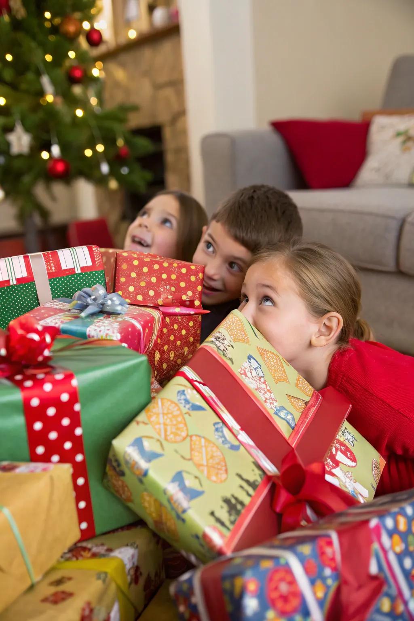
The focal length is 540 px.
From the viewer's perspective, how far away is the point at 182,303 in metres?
0.99

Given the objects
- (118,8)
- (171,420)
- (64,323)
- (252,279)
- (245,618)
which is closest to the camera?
(245,618)

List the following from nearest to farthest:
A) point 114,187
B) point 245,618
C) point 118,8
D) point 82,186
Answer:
point 245,618 → point 114,187 → point 118,8 → point 82,186

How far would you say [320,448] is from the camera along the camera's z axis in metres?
0.78

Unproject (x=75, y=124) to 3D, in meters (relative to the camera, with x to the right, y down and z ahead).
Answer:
(-0.63, -0.90, 2.62)

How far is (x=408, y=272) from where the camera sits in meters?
1.56

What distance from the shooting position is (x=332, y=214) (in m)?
1.71

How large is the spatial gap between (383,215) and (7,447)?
4.25 ft

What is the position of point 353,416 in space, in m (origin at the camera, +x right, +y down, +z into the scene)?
(0.26, 0.19, 0.95)

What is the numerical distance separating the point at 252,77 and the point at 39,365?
102 inches

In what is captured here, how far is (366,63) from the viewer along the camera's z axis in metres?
3.06

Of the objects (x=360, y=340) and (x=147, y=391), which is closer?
(x=147, y=391)

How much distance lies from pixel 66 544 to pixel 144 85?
344 cm

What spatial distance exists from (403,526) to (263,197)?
0.86 meters

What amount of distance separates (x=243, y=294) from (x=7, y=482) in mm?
605

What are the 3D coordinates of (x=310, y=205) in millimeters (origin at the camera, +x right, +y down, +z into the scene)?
(342, -346, 1787)

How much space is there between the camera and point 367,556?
55 centimetres

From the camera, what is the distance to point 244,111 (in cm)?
287

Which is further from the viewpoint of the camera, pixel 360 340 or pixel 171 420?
pixel 360 340

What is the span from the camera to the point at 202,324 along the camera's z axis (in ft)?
4.13

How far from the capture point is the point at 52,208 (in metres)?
4.62

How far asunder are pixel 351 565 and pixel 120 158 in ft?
8.18
